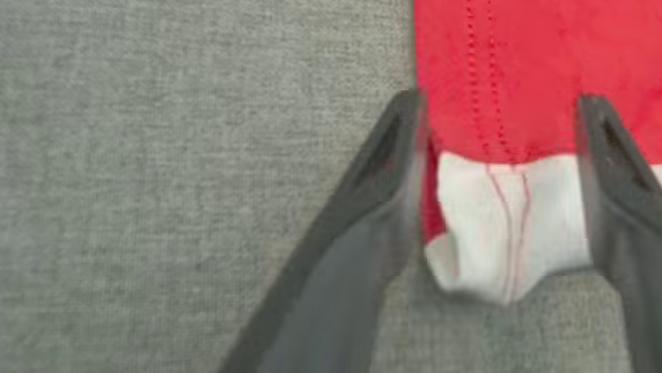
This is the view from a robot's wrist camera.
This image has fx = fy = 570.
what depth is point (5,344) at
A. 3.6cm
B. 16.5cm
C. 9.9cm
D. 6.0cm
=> C
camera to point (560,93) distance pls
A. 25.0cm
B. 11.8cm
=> B
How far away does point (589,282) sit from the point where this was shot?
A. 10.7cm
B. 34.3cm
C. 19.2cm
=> A
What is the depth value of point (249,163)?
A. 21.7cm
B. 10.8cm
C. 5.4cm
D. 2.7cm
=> B
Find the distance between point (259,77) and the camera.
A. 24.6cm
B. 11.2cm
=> B
